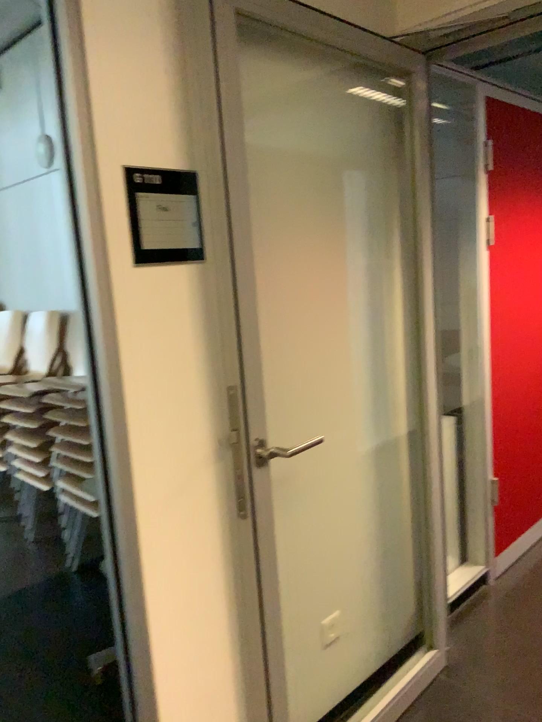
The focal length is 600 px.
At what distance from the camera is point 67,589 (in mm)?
2895

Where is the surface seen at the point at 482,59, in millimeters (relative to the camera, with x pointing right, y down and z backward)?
(855, -1181, -2418)

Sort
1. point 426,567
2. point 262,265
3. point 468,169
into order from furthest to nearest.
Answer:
point 468,169, point 426,567, point 262,265

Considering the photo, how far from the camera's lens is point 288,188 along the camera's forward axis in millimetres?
1688

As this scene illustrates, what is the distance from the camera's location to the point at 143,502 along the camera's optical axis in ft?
4.58

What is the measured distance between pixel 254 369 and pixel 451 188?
58.0 inches

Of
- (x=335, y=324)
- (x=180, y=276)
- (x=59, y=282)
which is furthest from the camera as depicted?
(x=59, y=282)

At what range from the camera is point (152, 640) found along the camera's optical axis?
1.42 m

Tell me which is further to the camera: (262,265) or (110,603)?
(262,265)

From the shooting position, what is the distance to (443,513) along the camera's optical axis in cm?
262

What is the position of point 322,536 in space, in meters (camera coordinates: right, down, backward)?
(0.16, 0.57, -1.88)

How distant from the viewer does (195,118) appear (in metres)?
1.32

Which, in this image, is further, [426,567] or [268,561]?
[426,567]

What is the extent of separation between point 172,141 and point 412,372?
1.18 metres

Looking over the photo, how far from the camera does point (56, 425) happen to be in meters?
2.83

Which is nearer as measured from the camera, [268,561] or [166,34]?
[166,34]

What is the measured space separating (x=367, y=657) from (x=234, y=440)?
3.93 feet

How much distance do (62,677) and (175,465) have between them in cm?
136

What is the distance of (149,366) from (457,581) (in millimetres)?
1905

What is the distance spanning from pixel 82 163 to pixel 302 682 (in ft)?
5.24

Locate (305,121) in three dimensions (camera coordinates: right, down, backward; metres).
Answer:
(0.10, -0.66, -1.72)

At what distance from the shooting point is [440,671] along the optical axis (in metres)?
2.14

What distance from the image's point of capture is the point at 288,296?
5.61 ft
